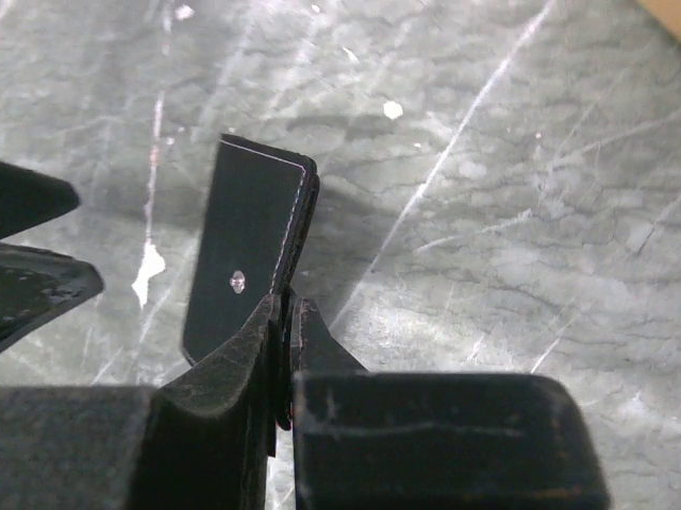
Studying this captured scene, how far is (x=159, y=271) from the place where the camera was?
0.783 feet

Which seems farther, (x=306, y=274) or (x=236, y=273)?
(x=306, y=274)

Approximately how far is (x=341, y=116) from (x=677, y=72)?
116 millimetres

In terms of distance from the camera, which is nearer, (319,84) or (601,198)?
(601,198)

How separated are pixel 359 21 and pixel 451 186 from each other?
0.077 metres

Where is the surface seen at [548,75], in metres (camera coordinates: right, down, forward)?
(0.074, -0.064, 0.169)

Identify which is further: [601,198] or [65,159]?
[65,159]

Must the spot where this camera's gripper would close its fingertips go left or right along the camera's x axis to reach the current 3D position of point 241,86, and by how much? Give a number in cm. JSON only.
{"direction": "left", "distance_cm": 3.0}

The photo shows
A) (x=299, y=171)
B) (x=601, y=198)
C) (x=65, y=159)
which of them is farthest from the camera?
(x=65, y=159)

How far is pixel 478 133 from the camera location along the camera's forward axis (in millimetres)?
179

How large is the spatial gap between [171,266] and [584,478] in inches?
9.03

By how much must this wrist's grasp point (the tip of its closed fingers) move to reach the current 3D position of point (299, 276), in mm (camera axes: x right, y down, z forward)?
(-3, -8, 64)

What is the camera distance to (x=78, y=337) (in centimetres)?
26.6

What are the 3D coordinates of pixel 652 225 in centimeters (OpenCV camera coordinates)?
(10.8, -1.0, 16.6)

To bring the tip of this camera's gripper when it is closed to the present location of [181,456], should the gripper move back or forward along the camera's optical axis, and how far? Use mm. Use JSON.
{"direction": "back", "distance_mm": 111}

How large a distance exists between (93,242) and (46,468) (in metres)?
0.254

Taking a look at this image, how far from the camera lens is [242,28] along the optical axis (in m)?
0.203

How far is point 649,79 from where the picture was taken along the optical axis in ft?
0.525

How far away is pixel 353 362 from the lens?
3.68 inches

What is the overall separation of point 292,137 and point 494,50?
87 millimetres

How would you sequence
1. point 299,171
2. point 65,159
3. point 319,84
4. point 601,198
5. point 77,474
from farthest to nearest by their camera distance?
point 65,159
point 319,84
point 601,198
point 299,171
point 77,474

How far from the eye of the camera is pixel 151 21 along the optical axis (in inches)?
8.57

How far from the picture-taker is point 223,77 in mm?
210

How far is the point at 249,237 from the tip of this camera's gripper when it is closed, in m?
0.035

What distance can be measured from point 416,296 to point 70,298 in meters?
0.132

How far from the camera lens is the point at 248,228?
167 mm

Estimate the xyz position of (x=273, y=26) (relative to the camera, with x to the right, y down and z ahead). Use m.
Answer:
(-0.029, -0.100, 0.199)
